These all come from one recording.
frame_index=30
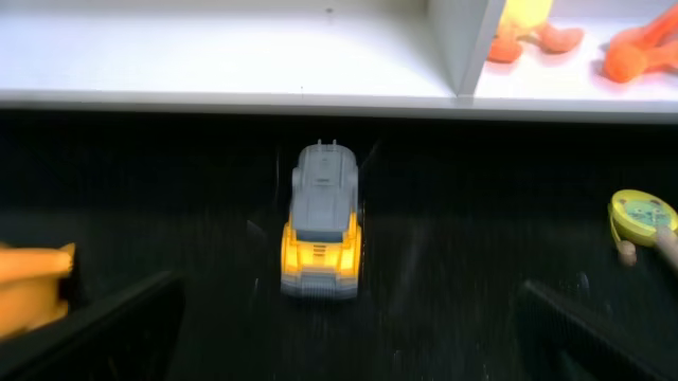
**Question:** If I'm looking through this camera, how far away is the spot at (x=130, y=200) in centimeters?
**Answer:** About 33.2 centimetres.

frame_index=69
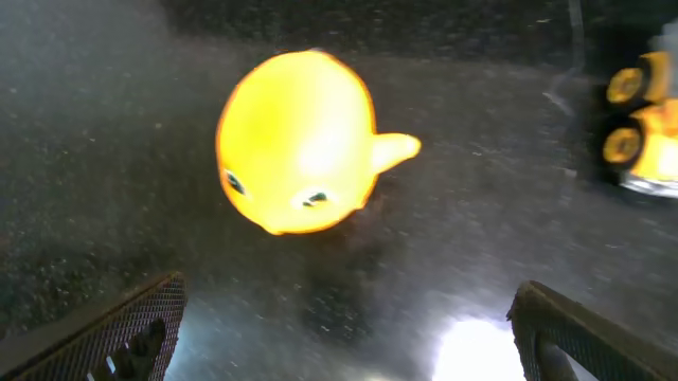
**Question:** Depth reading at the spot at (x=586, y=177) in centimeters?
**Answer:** About 22.8 centimetres.

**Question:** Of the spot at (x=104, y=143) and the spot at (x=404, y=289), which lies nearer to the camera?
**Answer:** The spot at (x=404, y=289).

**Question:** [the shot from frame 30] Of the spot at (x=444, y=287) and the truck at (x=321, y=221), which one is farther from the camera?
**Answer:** The spot at (x=444, y=287).

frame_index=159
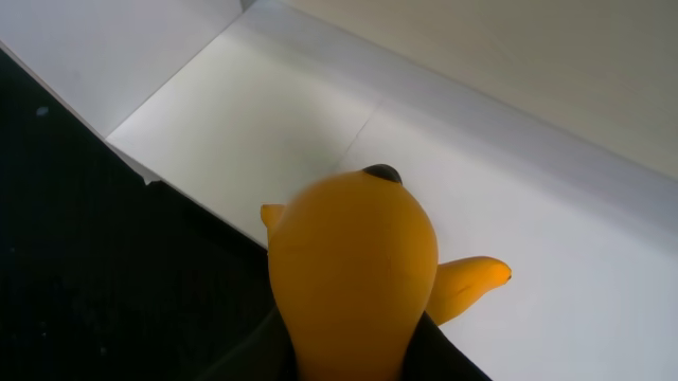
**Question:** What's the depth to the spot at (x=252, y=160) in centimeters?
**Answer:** About 25.2 centimetres.

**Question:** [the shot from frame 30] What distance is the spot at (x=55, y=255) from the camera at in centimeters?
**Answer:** About 22.6 centimetres.

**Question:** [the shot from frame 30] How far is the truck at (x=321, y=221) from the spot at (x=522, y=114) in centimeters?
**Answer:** About 20.1 centimetres.

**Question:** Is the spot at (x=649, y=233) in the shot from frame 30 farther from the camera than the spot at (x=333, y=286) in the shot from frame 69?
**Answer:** Yes.

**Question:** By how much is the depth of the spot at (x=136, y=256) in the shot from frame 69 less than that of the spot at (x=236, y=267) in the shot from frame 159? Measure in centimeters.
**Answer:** 7.0 centimetres.

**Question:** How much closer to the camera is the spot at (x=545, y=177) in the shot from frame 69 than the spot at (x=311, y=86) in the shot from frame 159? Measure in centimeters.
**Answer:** 5.1 centimetres.

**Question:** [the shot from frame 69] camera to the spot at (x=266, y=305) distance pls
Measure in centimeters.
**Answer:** About 22.8 centimetres.

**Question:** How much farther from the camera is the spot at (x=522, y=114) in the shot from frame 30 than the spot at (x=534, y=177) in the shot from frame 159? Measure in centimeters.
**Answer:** 5.2 centimetres.

